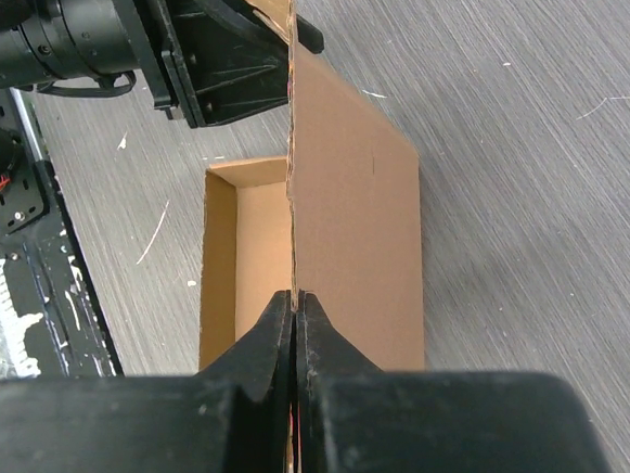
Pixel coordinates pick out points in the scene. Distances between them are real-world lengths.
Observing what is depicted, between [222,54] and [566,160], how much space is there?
311mm

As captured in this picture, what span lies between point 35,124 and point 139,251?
23.0 cm

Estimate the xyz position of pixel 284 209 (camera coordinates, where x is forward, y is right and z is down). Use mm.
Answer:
(421, -30, -26)

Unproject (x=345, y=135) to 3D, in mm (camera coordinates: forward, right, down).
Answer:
(212, 15, -50)

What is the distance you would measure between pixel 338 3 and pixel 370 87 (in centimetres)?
10.1

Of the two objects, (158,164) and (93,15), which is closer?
(93,15)

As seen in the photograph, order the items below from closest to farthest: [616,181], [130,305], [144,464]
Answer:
1. [144,464]
2. [616,181]
3. [130,305]

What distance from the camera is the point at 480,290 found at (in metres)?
0.383

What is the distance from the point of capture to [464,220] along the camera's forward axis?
39.4 cm

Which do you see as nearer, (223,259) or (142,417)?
(142,417)

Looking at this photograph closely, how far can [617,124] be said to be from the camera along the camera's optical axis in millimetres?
375

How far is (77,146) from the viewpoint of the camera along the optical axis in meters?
0.508

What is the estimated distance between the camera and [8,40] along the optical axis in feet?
0.715

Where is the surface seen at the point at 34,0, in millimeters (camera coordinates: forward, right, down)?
(213, -143, -120)

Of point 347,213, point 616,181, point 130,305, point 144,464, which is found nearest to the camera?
point 144,464

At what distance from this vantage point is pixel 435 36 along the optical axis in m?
0.422

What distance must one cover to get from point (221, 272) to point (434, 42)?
0.304 metres

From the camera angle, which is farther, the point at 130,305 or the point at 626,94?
the point at 130,305

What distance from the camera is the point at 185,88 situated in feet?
0.760

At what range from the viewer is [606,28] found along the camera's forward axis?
38.7 cm

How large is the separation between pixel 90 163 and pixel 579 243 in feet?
1.709

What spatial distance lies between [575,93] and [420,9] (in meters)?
0.166

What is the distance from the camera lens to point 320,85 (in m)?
0.192
